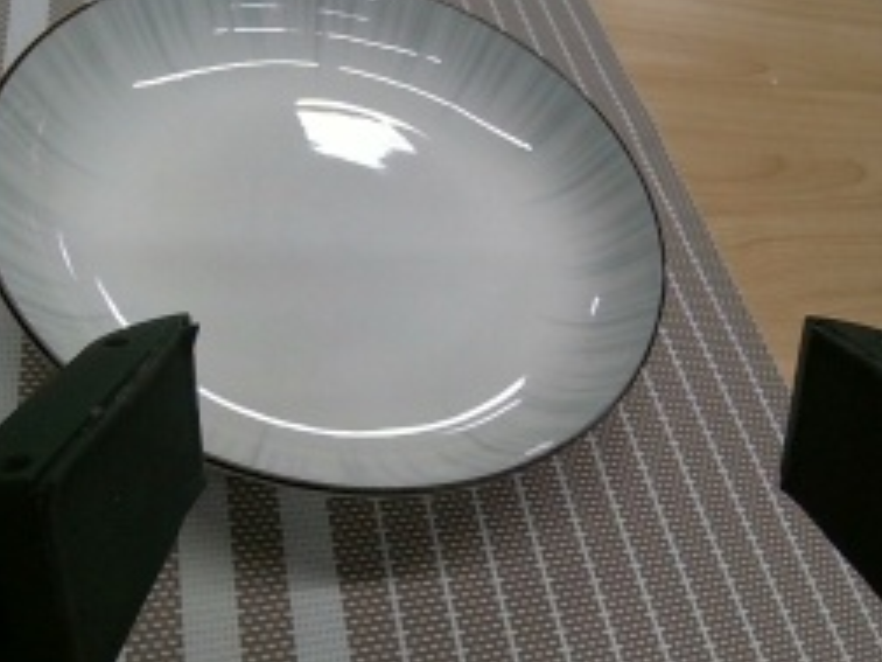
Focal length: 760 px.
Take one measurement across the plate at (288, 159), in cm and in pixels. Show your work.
Physical span ≈ 17.1 cm
Edges: (39, 42), (608, 406)
Apparent span = √((608 - 39)² + (406 - 42)²) = 675 px
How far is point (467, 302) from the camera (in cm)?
21.9
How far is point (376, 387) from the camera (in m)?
0.198
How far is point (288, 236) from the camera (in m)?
0.218
